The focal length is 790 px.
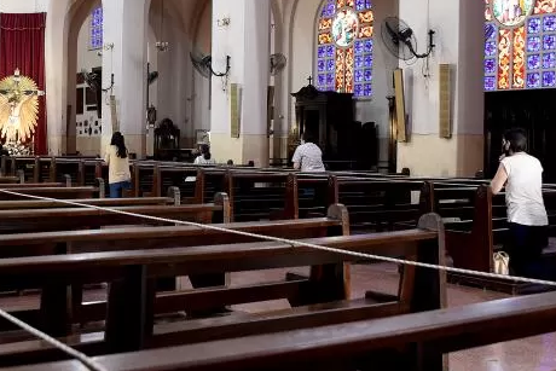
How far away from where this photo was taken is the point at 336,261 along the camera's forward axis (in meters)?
2.75

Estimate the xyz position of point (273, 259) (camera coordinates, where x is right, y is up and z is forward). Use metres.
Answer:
(-0.02, -0.24, 2.58)

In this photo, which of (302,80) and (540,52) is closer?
(540,52)

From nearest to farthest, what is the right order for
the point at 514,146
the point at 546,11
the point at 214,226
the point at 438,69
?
1. the point at 214,226
2. the point at 514,146
3. the point at 438,69
4. the point at 546,11

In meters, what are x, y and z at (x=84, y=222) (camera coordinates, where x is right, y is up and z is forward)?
(-1.06, -0.21, 4.26)

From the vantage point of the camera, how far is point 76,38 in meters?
21.6

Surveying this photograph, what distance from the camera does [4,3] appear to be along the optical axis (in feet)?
61.9

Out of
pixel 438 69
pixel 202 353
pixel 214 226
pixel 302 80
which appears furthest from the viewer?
pixel 302 80

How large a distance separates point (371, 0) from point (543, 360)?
15202 millimetres

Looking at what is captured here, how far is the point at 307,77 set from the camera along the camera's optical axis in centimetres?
1988

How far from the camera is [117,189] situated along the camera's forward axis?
9630mm

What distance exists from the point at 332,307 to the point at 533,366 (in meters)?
1.30

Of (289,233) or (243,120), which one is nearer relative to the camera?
(289,233)

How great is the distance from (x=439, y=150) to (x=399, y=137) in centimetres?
62

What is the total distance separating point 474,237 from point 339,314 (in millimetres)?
3228

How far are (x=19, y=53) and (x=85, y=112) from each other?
3064 mm

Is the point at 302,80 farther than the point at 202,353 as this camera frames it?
Yes

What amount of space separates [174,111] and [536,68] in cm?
1046

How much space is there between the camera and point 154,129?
18.1m

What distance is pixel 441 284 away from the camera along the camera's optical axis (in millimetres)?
2830

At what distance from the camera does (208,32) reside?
22.0m

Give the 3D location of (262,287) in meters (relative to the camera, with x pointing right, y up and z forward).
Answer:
(-0.06, -0.41, 3.21)

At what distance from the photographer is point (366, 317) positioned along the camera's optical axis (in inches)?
112
